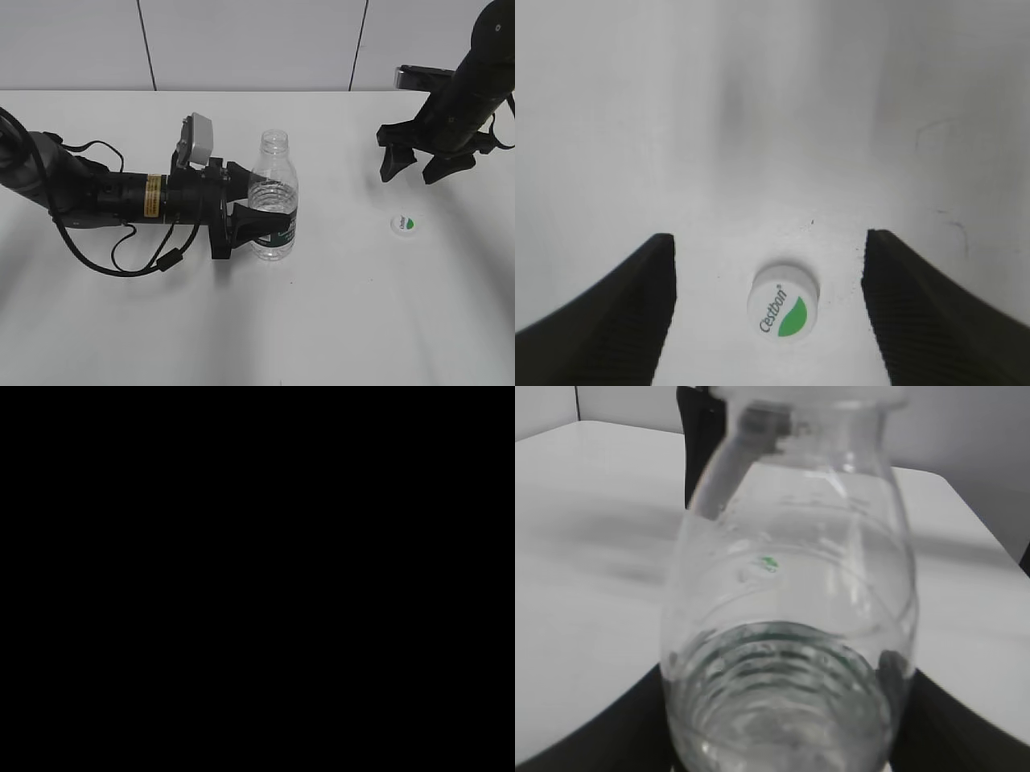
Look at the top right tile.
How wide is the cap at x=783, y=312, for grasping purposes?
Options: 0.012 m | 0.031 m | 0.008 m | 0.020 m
0.031 m
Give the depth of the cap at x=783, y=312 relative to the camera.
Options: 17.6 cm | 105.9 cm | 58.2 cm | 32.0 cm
17.6 cm
